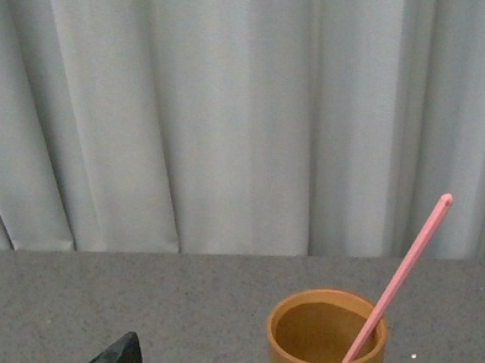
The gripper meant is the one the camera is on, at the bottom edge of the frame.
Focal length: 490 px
(1) The pink chopstick located at (444, 202): still ahead of the fingertips after they advance 100 millimeters in the direction they face? (Y/N)
Solution: Y
(2) Tell me the sideways offset of the pink chopstick located at (444, 202) relative to the end effector. (in mm) Just the number. Count right as positive.
Solution: +82
